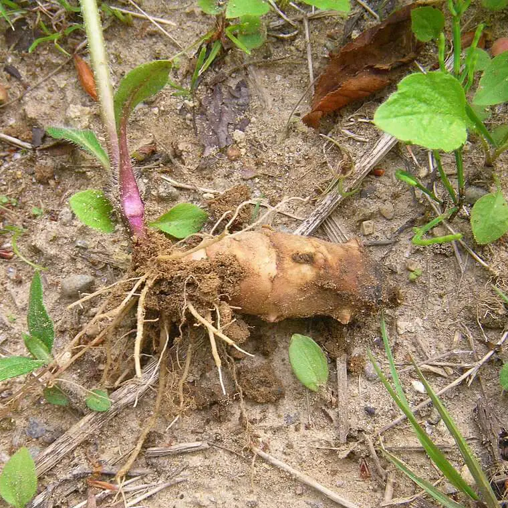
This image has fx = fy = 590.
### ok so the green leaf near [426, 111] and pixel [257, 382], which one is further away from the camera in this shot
Of the green leaf near [426, 111] and pixel [257, 382], the more distant from the viewpoint is pixel [257, 382].

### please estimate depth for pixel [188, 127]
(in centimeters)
In camera coordinates, pixel [188, 127] has a depth of 28.6cm.

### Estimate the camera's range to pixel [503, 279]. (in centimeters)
Relative to the camera, pixel [503, 279] sits at a depth of 25.2cm.

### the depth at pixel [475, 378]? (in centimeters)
The scene depth at pixel [475, 378] is 24.8cm.

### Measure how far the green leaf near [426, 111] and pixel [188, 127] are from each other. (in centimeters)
As the crow flies, the green leaf near [426, 111] to pixel [188, 127] is 11.7cm.

